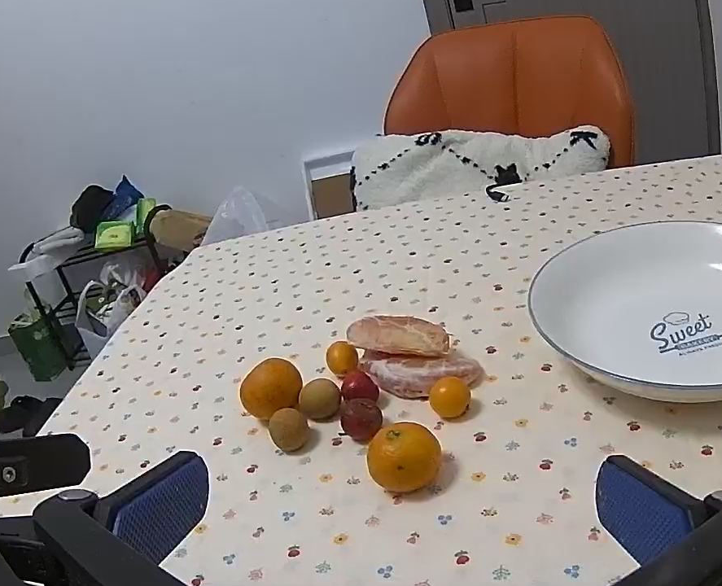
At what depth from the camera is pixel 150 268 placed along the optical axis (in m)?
2.03

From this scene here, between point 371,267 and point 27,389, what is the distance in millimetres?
2190

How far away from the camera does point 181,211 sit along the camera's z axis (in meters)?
2.12

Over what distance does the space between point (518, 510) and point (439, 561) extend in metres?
0.05

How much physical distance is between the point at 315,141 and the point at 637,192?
4.862 ft

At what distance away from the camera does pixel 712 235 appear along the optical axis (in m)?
0.41

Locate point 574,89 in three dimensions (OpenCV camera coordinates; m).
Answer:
(0.375, -0.367, 0.994)

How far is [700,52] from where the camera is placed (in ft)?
5.30

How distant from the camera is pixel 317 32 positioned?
1785mm

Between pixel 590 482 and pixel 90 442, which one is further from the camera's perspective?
pixel 90 442

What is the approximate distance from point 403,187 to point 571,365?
2.380 ft

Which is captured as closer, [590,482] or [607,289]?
[590,482]

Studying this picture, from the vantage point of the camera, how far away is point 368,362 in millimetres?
416

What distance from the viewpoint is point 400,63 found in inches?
70.96

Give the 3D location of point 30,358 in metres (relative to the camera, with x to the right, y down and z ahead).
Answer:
(-1.341, 0.253, 2.191)

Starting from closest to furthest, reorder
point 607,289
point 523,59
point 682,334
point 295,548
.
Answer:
point 295,548
point 682,334
point 607,289
point 523,59

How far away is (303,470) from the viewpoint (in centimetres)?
35.6

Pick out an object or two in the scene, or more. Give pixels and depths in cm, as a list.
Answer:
- white plate (577, 295): 41.4 cm
